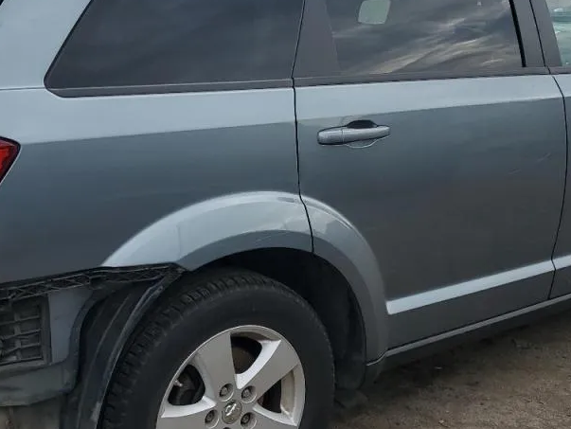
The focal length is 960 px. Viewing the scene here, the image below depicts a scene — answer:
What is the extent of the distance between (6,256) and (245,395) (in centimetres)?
85

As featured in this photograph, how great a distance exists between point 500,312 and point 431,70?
96cm

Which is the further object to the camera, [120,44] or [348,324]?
[348,324]

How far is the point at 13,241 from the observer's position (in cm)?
231

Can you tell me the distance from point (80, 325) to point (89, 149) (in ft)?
1.52

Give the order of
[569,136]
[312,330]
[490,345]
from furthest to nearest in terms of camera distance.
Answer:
[490,345], [569,136], [312,330]

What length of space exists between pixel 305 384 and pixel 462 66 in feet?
3.96

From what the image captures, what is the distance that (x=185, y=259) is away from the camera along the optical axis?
8.38 ft

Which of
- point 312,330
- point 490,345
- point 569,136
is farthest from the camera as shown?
point 490,345

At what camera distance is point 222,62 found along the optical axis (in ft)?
8.98

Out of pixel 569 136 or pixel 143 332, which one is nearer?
pixel 143 332

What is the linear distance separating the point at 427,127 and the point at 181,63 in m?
0.87

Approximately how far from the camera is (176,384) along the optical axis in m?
2.72

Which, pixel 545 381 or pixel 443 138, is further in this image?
pixel 545 381

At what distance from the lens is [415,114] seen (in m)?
3.07

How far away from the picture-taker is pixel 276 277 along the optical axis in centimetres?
300

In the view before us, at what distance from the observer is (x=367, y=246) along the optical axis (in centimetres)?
301

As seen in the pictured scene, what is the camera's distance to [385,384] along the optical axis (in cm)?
390

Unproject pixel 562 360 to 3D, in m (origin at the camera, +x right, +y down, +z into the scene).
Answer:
(1.17, 0.61, 4.09)

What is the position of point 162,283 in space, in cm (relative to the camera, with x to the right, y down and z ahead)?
(-33, 18, 257)

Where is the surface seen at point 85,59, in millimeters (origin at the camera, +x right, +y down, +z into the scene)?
(-519, -404, 2485)

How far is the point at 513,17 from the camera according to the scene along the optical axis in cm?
346

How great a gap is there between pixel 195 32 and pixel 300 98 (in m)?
0.37
